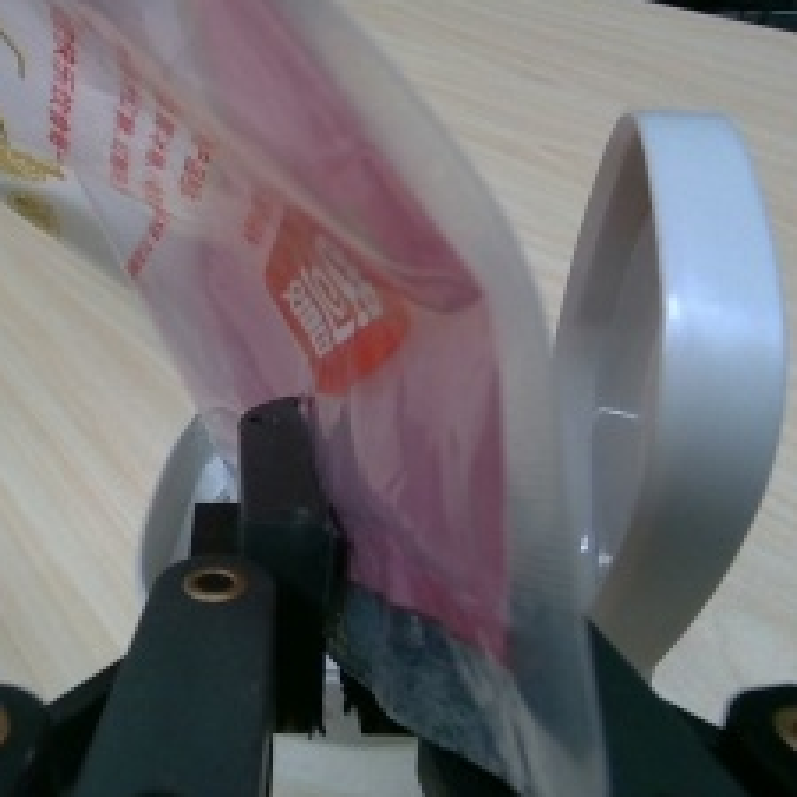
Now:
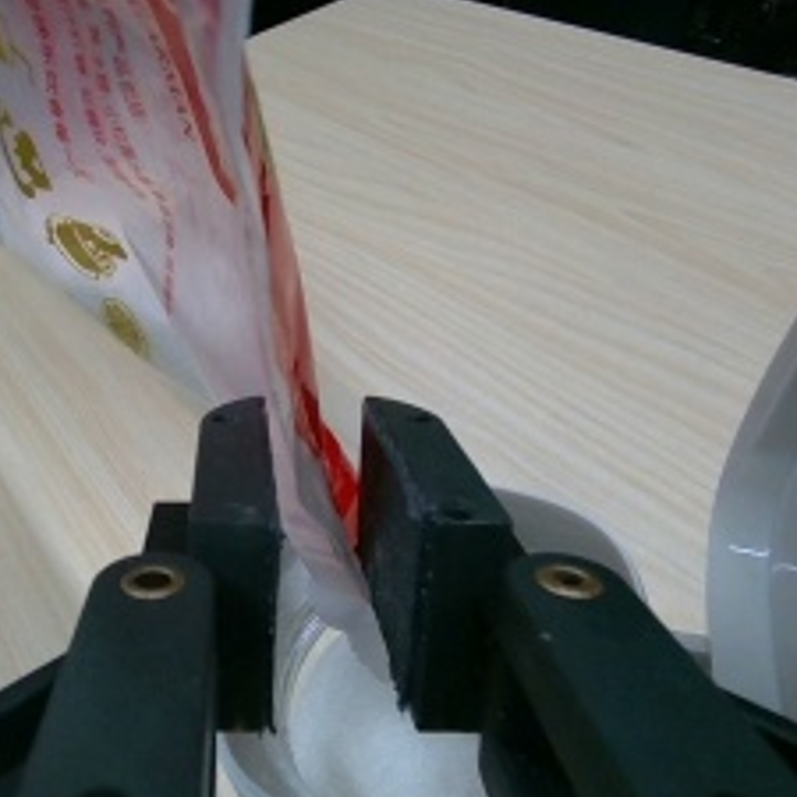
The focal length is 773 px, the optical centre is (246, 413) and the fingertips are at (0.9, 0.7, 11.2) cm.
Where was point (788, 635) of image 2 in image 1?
[604, 468]
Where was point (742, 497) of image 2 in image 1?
[571, 363]
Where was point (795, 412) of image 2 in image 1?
[598, 291]
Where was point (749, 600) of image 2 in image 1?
[577, 444]
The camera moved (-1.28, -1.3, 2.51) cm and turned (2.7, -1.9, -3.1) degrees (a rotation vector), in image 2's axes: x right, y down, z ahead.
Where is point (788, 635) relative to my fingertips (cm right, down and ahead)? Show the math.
Same point in image 1: (604, 468)
Lens distortion: small
With the camera's turn undone = (604, 468) rotated by (-2.7, 1.9, 3.1) degrees = (633, 526)
Shift in x = 633 - 788 = -155 px
Pixels from centre = 633 - 246 = 387 px
Depth = (focal length * move right - pixels from centre * move ahead) / shift = (773 * (-1.28) - 387 * 2.51) / (-155) = (-989.44 - 971.37) / (-155) = -1960.81 / (-155) = 12.7 cm
Right of the camera = (x - centre x) * depth / focal length = (788 - 246) * 12.7 / 773 = 8.9 cm
Down from the camera = (y - centre y) * depth / focal length = (635 - 413) * 12.7 / 773 = 3.6 cm
Offset = (right, down, depth) - fingertips = (8.9, 3.6, 12.7) - (0.9, 0.7, 11.2) = (8.0, 2.9, 1.5) cm
If I closed now, would that point be between the fingertips? no
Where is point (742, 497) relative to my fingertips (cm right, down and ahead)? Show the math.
Same point in image 1: (571, 363)
Lens distortion: small
With the camera's turn undone = (571, 363) rotated by (-2.7, 1.9, 3.1) degrees = (602, 418)
Shift in x = 602 - 742 = -140 px
Pixels from centre = 602 - 246 = 356 px
Depth = (focal length * move right - pixels from centre * move ahead) / shift = (773 * (-1.28) - 356 * 2.51) / (-140) = (-989.44 - 893.56) / (-140) = -1883 / (-140) = 13.4 cm
Right of the camera = (x - centre x) * depth / focal length = (742 - 246) * 13.4 / 773 = 8.6 cm
Down from the camera = (y - centre y) * depth / focal length = (497 - 413) * 13.4 / 773 = 1.5 cm
Offset = (right, down, depth) - fingertips = (8.6, 1.5, 13.4) - (0.9, 0.7, 11.2) = (7.7, 0.8, 2.2) cm
If I closed now, would that point be between the fingertips? no
